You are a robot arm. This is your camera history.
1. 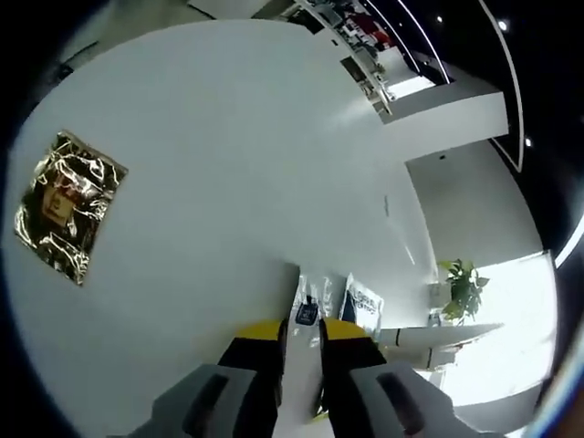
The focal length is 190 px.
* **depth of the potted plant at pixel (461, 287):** 71.5 cm
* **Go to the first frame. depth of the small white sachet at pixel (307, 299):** 13.7 cm
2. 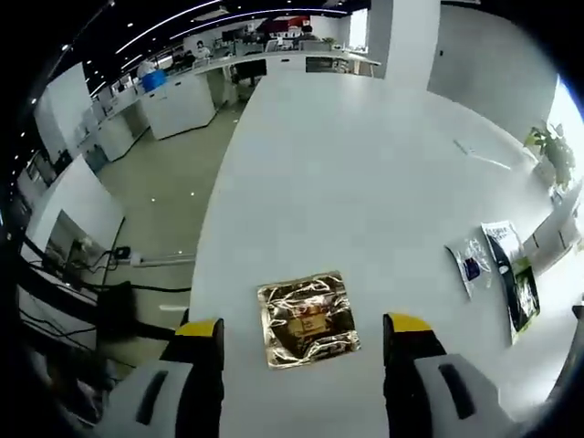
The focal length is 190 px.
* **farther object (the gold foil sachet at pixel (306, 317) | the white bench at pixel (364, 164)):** the white bench
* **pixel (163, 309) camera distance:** 79.5 cm
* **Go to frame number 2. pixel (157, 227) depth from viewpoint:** 107.0 cm
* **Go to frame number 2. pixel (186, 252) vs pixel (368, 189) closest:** pixel (368, 189)
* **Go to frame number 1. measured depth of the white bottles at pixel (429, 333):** 17.1 cm
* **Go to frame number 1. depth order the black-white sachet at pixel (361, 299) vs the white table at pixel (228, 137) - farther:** the black-white sachet
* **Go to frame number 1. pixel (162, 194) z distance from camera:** 7.8 cm
